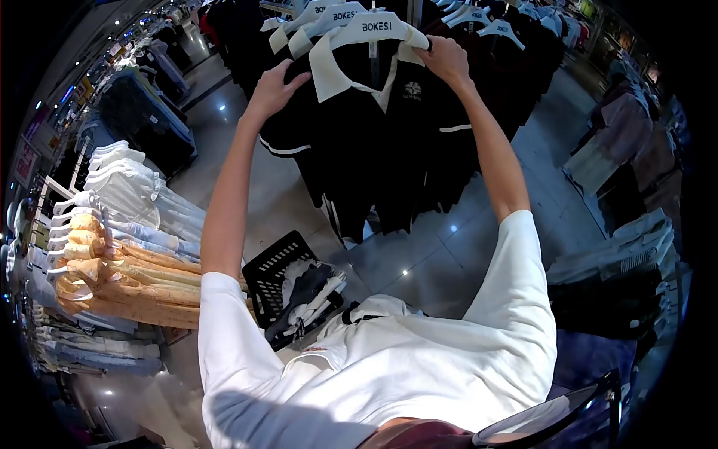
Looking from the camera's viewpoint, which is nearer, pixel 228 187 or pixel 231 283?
pixel 231 283

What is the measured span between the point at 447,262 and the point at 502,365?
138.2 cm

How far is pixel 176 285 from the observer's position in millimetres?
757

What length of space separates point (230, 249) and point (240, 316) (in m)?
0.088

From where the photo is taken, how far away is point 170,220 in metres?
1.016

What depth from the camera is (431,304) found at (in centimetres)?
128.6

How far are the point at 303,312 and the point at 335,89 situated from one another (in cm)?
65.7

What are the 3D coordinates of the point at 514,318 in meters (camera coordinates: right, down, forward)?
(0.191, 0.123, 0.191)

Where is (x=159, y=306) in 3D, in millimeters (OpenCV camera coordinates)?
(-771, 389, 644)

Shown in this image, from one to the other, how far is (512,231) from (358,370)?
0.882ft

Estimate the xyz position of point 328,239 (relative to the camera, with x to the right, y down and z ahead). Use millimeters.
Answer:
(-136, 200, 1610)

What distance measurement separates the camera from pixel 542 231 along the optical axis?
144.6cm

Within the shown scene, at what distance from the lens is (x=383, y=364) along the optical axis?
0.241 meters

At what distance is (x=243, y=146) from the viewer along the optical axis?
29.0 cm

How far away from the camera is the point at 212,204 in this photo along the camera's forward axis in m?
0.273

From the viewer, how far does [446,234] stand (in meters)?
1.486

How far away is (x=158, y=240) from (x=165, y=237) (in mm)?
46

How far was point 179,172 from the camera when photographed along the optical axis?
6.713 feet

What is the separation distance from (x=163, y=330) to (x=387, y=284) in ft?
6.220
